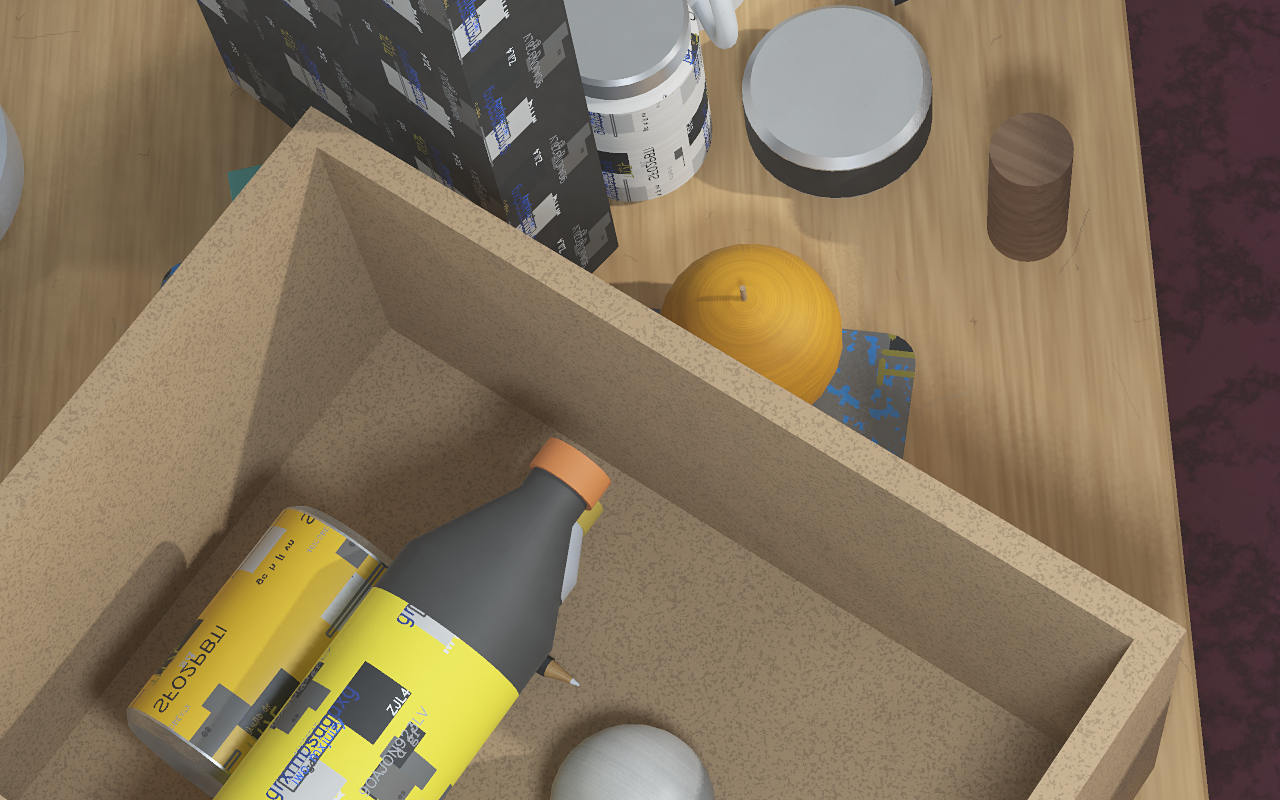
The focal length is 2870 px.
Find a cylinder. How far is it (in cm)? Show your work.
Position in the image: (1029, 186)
Opposite edges: (988, 183), (1069, 190)
Size in the image = sqrt((1069 - 988)**2 + (190 - 183)**2) = 81 px
Physical size ~ 3.4 cm
Depth = focal length * physical size / size in the image = 2870 * 3.4 / 81 = 120.5 cm
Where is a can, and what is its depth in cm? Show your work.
Position in the image: (254, 645)
Opposite edges: (164, 760), (343, 524)
Size in the image = sqrt((343 - 164)**2 + (760 - 524)**2) = 296 px
Physical size ~ 11.7 cm
Depth = focal length * physical size / size in the image = 2870 * 11.7 / 296 = 113.4 cm
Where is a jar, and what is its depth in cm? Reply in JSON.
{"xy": [642, 92], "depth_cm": 121.9}
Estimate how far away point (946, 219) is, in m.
1.286
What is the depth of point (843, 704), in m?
1.194
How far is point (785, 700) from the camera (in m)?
1.197
